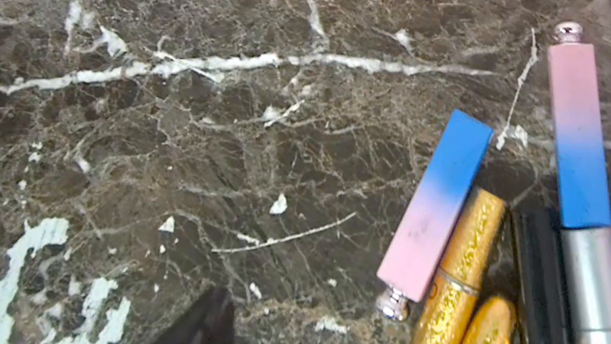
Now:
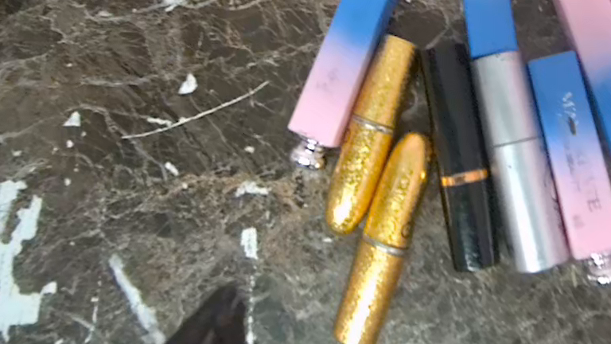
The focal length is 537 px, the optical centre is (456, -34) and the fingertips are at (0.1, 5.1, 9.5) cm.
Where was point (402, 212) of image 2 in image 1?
out of view
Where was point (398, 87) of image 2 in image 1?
[486, 246]
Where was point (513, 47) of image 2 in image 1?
[607, 223]
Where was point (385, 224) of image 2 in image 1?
out of view
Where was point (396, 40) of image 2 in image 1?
[487, 195]
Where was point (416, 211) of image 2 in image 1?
out of view
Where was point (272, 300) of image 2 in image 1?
out of view
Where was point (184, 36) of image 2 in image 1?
[280, 154]
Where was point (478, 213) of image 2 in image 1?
out of view
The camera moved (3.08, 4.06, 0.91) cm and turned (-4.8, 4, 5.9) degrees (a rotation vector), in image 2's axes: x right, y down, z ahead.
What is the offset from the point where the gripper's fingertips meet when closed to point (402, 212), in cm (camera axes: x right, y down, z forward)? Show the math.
In image 1: out of view, so can't triangulate
Estimated depth: about 20.5 cm
Right of the camera: about -2.1 cm
Down from the camera: about 8.8 cm
Offset = (right, down, depth) - fingertips = (-2.1, 8.8, 20.5) - (0.1, 5.1, 9.5) = (-2.2, 3.7, 11.0) cm
Is that point where the fingertips would close? no
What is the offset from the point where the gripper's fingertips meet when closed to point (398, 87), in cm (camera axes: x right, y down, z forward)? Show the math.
In image 1: (486, 246)
Lens distortion: small, but non-square pixels can throw off triangulation
Estimated depth: about 22.0 cm
Right of the camera: about -2.4 cm
Down from the camera: about 4.6 cm
Offset = (right, down, depth) - fingertips = (-2.4, 4.6, 22.0) - (0.1, 5.1, 9.5) = (-2.5, -0.5, 12.5) cm
Is that point where the fingertips would close? no
